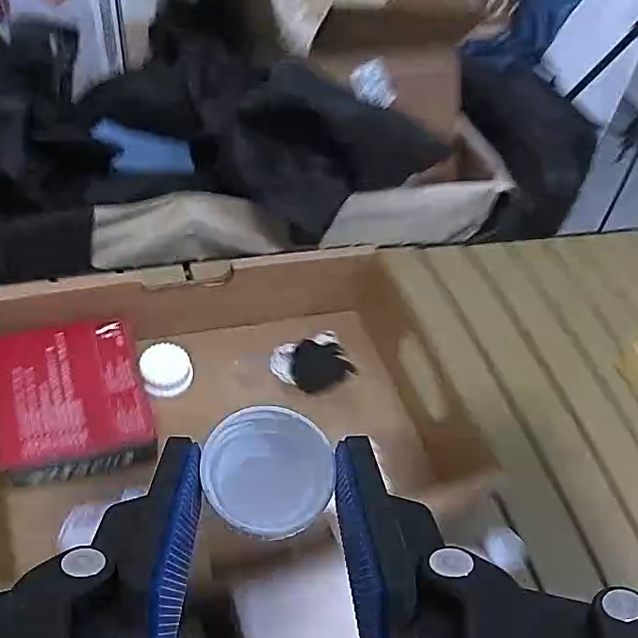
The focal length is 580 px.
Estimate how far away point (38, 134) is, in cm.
52.5
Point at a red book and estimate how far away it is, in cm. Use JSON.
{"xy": [65, 400], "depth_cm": 35.3}
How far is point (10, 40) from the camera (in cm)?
69.2
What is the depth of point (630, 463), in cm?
42.1
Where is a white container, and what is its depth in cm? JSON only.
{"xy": [299, 615], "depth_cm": 28.6}
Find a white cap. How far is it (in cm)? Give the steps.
Pixel: (167, 368)
Opposite edges: (158, 342), (174, 396)
Size in pixels = √((174 - 158)² + (396 - 342)²) = 56 px
True size ≈ 4.1 cm
Distance = focal length × true size / size in pixels = 580 × 4.1 / 56 = 42.5 cm
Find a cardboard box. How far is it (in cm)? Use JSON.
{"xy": [398, 356], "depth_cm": 43.5}
